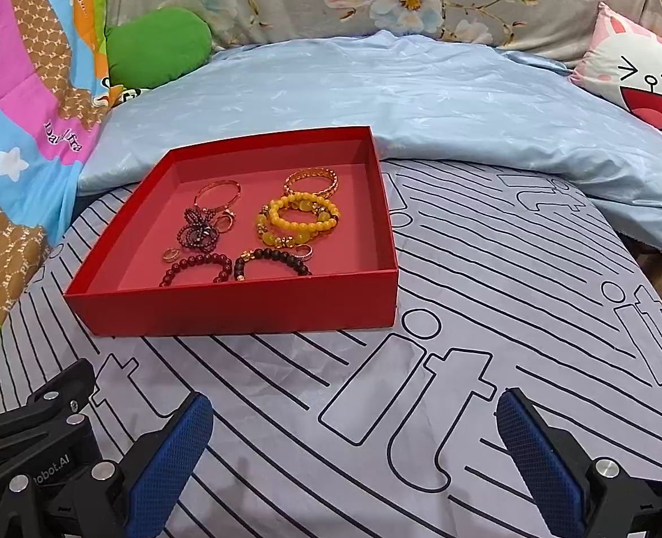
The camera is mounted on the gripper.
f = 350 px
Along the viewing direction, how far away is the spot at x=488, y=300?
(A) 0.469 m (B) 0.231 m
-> B
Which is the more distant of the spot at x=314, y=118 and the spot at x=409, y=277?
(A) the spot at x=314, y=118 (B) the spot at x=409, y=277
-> A
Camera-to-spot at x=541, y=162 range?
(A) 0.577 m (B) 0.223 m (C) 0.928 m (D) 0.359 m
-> D
